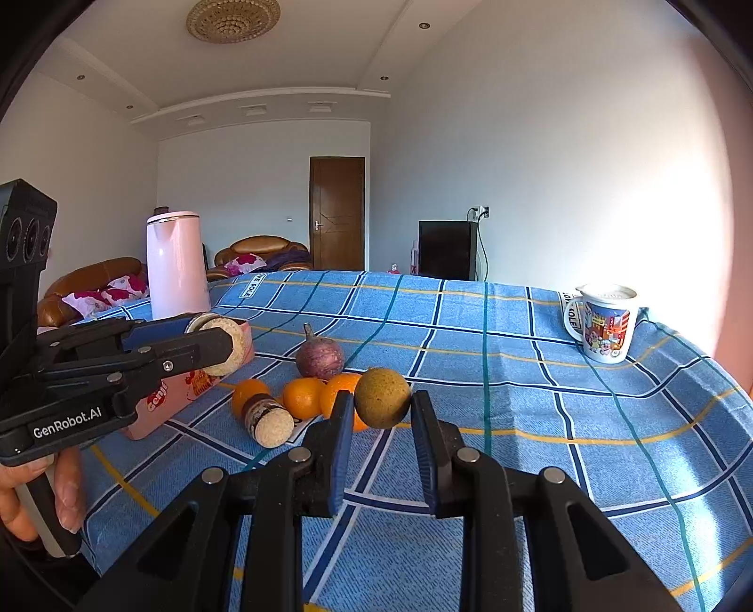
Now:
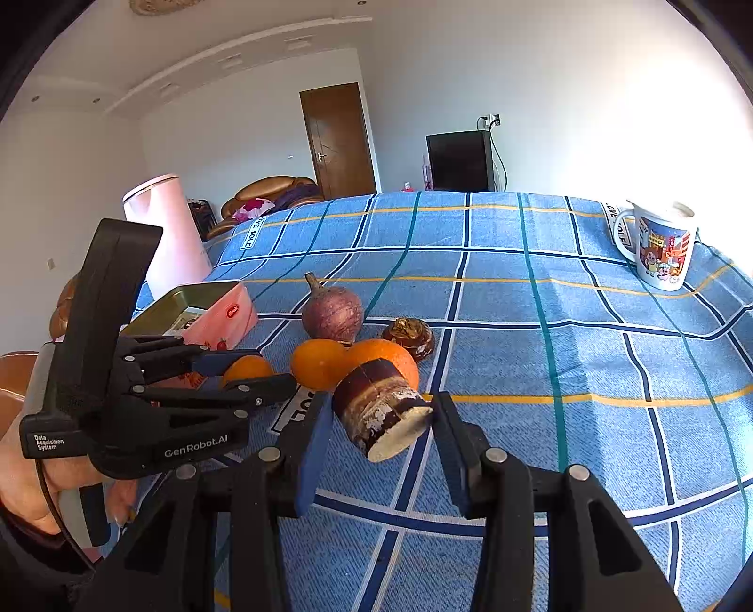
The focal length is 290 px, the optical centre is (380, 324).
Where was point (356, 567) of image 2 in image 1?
[320, 528]
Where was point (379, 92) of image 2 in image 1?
[383, 170]
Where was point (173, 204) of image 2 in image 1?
[191, 239]
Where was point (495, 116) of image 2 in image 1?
[485, 209]
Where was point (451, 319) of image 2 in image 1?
[412, 376]
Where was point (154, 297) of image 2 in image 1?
[155, 316]
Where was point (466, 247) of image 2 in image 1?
[434, 325]
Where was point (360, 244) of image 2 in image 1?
[346, 312]
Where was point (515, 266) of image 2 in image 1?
[472, 343]
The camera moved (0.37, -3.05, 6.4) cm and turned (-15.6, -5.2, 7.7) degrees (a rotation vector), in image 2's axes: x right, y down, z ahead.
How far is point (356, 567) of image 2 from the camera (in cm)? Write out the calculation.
Same point in image 1: (320, 528)
Lens distortion: too large to triangulate
Depth by eye ≈ 9.4 cm
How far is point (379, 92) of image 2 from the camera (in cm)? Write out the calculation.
Same point in image 1: (383, 170)
Lens distortion: too large to triangulate
Depth by eye ≈ 282.9 cm
